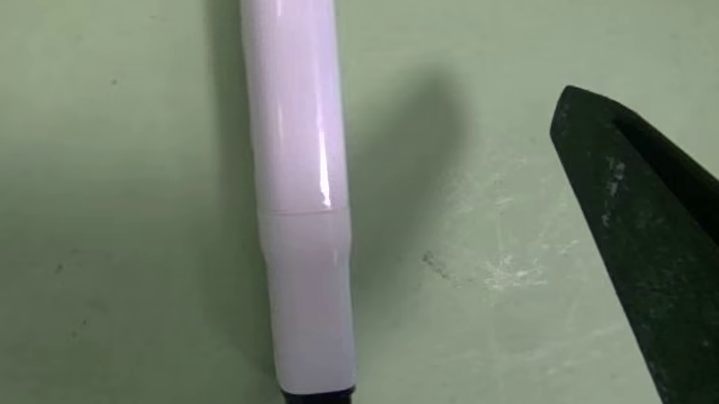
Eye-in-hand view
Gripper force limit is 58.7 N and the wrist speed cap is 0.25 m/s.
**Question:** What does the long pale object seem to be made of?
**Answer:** It seems to be made of smooth, shiny plastic.

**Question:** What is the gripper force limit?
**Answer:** The gripper force limit is 58.7 N.

**Question:** How far into the scene is point (396, 46), counting from the camera in centimetres?
**Answer:** 14.8 centimeters

**Question:** Find the depth of the white marker pen @ (287, 44). In centimetres, please.
**Answer:** 12.9 centimeters

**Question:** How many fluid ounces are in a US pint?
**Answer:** There are 16 US fluid ounces in a US pint.

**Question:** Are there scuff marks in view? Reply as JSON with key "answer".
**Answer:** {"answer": "yes"}

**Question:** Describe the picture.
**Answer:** A white, marker-like pen with a dark end lies on a pale green surface, with a dark gripper finger at the right.

